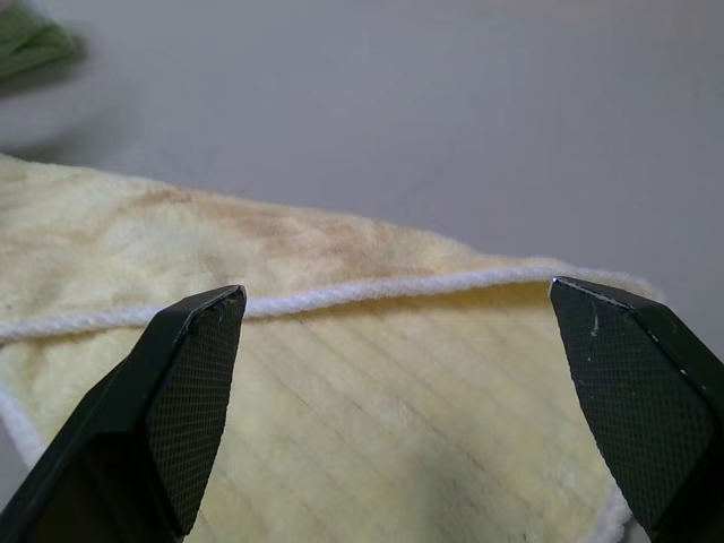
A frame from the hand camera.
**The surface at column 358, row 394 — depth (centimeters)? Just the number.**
17

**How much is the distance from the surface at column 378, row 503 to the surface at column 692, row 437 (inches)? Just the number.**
4

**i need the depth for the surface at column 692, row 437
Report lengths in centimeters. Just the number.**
6

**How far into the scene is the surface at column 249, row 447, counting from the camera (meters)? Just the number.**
0.15

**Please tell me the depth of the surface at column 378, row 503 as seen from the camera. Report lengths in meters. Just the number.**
0.14

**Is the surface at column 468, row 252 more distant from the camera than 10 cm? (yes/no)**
yes

